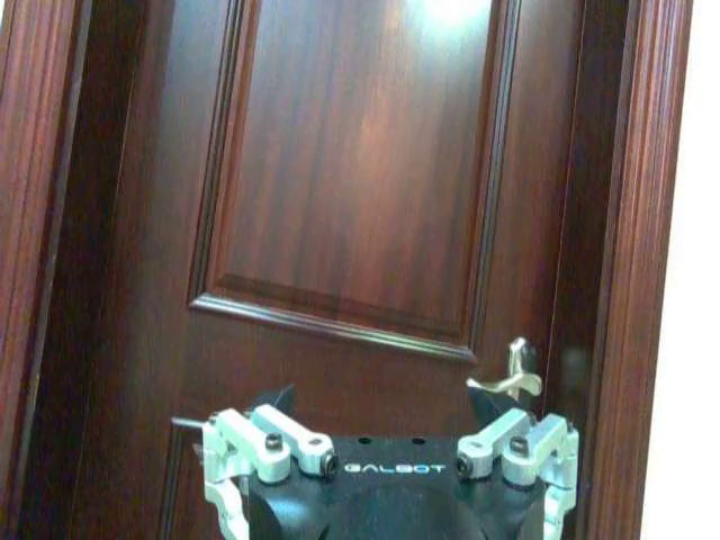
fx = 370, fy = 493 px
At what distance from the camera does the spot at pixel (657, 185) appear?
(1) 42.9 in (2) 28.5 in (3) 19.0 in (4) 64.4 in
3
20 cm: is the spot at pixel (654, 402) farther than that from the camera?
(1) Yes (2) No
1
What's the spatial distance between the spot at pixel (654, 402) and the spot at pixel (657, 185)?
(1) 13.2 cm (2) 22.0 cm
2
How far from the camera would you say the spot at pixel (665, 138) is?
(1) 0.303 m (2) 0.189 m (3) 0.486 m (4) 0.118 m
3
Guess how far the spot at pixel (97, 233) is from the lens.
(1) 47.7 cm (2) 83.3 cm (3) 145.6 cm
1
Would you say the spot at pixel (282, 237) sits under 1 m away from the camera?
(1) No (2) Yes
2
